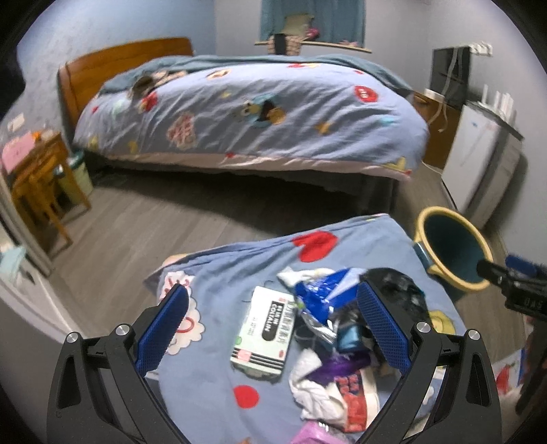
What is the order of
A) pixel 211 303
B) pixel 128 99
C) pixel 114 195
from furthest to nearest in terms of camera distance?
pixel 114 195
pixel 128 99
pixel 211 303

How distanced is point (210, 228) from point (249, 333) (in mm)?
557

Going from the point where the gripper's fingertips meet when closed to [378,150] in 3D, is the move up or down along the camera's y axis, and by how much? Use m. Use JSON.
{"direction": "up", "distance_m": 0.220}

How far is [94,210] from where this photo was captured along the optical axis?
868mm

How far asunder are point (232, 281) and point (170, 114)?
2.402ft

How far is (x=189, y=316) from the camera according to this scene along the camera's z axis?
292mm

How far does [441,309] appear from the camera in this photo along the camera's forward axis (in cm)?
27.9

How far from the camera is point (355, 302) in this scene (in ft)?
0.80

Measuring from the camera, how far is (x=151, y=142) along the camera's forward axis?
2.523 ft

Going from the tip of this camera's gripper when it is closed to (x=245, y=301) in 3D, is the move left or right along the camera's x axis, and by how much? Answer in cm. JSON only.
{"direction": "left", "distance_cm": 4.5}

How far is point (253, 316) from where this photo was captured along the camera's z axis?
286mm

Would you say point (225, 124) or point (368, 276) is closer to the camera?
point (368, 276)

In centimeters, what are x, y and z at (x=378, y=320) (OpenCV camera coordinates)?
(4.9, 4.4, 8.2)

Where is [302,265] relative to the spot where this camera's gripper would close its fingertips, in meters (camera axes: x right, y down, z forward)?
(0.051, 0.036, 0.239)

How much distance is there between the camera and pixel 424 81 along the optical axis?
177.1 centimetres

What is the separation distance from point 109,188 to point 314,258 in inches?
51.36

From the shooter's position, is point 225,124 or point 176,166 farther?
point 176,166

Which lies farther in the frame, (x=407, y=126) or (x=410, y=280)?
(x=407, y=126)

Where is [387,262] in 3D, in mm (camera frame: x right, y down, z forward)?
(224, 72, 369)

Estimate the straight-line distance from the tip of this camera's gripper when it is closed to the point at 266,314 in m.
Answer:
0.19

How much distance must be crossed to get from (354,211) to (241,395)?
779mm

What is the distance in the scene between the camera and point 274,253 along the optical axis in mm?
374

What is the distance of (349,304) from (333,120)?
0.48 metres

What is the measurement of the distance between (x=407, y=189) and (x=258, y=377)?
1127 mm

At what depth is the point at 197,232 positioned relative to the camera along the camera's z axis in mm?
754

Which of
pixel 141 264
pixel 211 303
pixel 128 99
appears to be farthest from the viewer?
pixel 128 99

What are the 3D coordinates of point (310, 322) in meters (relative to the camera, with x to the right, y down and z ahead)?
(0.044, 0.115, 0.229)
